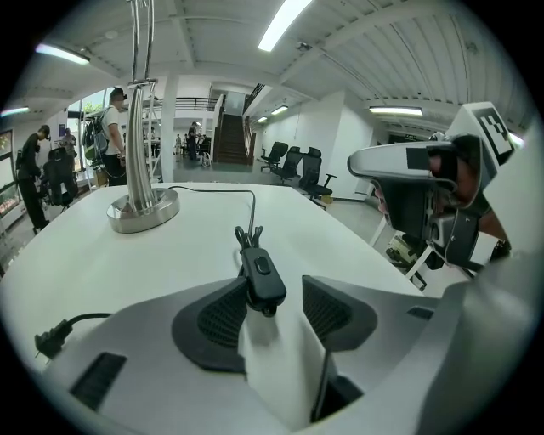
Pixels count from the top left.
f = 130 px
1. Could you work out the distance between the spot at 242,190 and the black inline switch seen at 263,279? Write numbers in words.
thirty-two centimetres
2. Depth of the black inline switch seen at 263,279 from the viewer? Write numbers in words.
ten centimetres
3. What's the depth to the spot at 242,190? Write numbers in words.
thirty-seven centimetres
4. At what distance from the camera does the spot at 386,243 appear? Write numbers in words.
one hundred eighty-five centimetres
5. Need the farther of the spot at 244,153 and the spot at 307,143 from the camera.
the spot at 244,153
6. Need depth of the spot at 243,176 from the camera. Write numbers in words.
three hundred twenty-nine centimetres
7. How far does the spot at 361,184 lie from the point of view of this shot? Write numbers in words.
three hundred fifty-seven centimetres
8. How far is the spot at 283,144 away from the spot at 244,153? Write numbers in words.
one hundred eighty-one centimetres
